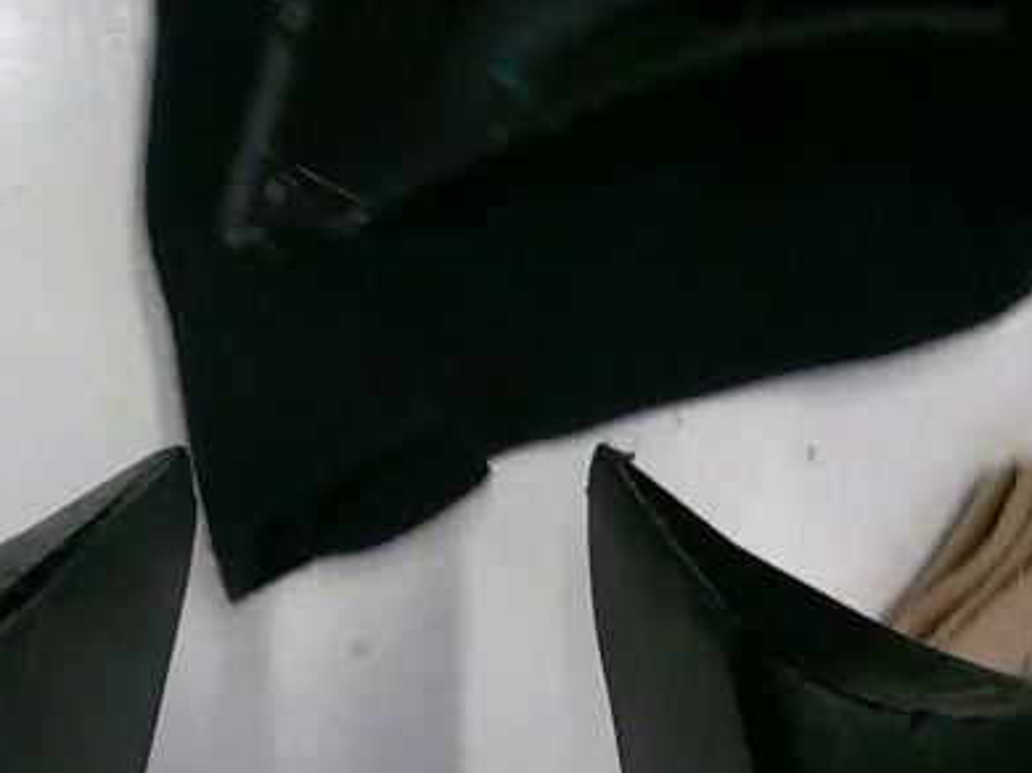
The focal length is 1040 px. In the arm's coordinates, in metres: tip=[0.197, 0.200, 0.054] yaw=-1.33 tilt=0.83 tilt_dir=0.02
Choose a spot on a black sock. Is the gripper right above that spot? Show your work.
Black sock: pixel (612, 300)
Where the gripper would land: (344, 434)
Error right in the image ≈ 0.054 m
Error up in the image ≈ 0.024 m
Image right, in the arm's axes = (cos(yaw), sin(yaw)) = (cos(-1.33), sin(-1.33)) = (0.238, -0.971)
Image up, in the arm's axes = (-sin(yaw), cos(yaw)) = (0.971, 0.238)
Move = error right · image right + error up · image up = 0.054 · (0.238, -0.971) + 0.024 · (0.971, 0.238) = (0.036, -0.047) m
Target = tip + move = (0.197, 0.200) + (0.036, -0.047) = (0.233, 0.153) m
Length of the move = √(0.036² + (-0.047)²) = 0.059 m
Lined up (within 0.02 m)? 0.059 ≥ 0.02, so no
